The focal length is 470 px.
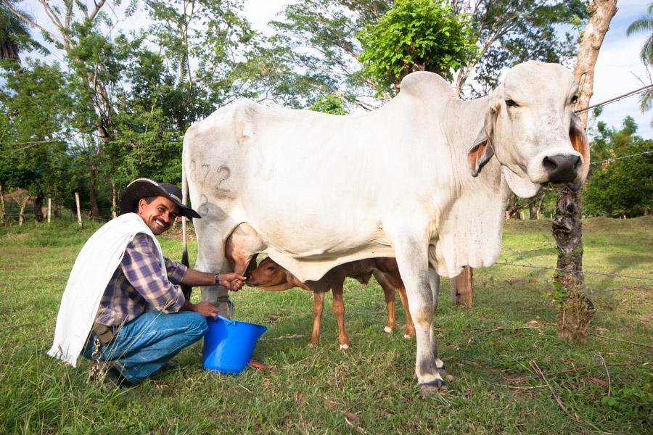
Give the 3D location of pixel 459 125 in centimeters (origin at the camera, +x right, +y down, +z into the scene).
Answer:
(91, -63, 317)

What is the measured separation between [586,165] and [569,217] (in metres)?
1.60

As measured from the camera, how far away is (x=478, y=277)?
829 cm

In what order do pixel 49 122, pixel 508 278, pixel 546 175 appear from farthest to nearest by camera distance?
pixel 49 122, pixel 508 278, pixel 546 175

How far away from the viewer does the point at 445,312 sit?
5445 mm

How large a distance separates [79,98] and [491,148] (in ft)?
53.2

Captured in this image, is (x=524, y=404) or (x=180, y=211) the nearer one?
(x=524, y=404)

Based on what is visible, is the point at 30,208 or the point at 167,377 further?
the point at 30,208

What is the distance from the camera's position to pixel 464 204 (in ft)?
10.4

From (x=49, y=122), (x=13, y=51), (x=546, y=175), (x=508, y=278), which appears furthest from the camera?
(x=13, y=51)

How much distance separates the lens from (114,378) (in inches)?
116

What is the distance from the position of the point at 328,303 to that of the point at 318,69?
47.9ft

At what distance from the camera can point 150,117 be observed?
15945 mm

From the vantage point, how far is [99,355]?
286 centimetres

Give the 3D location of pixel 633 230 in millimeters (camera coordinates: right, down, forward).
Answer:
(10654, 440, 16156)

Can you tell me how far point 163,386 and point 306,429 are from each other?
3.56ft

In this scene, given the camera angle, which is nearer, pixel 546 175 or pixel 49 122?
pixel 546 175

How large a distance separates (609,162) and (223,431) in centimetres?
2675

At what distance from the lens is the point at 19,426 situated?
2.20 meters

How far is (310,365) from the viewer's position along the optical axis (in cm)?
356

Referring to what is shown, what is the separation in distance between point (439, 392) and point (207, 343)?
1.65 m

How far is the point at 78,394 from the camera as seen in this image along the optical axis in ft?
8.31

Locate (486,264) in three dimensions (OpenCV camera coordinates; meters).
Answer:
(1.06, 0.31, 3.10)
